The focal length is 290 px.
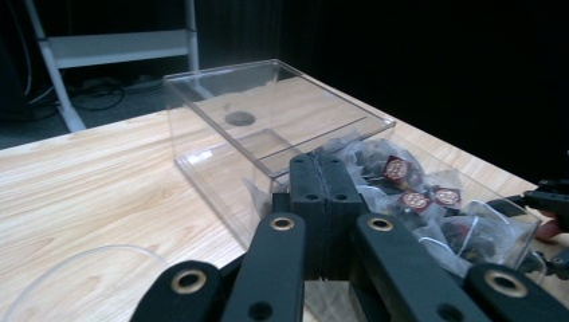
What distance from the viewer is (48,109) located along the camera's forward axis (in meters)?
1.536

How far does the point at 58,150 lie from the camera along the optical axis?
1.164 feet

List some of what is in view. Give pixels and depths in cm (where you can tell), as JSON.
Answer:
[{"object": "box", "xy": [282, 113], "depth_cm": 41.6}, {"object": "pale mesh sachet", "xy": [259, 197]}]

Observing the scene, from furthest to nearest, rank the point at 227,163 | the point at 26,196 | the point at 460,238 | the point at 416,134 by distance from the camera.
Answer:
the point at 416,134 → the point at 26,196 → the point at 227,163 → the point at 460,238

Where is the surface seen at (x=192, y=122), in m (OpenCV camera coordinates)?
(-0.088, -0.037, 0.278)

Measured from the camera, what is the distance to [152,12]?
5.356 feet

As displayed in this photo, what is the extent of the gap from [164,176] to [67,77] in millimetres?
1831

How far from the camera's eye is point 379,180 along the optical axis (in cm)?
25.0

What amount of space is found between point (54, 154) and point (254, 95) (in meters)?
0.254

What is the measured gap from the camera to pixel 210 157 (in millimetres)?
273

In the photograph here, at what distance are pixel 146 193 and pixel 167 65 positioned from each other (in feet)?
6.334

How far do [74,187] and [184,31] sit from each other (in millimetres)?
1621

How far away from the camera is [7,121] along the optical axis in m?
1.416

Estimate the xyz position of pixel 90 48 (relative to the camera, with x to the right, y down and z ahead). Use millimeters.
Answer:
(-941, -545, 1400)

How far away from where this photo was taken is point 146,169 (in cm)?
34.8

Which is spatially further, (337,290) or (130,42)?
(130,42)

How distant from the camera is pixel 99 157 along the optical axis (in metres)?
0.354

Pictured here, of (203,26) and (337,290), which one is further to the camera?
(203,26)
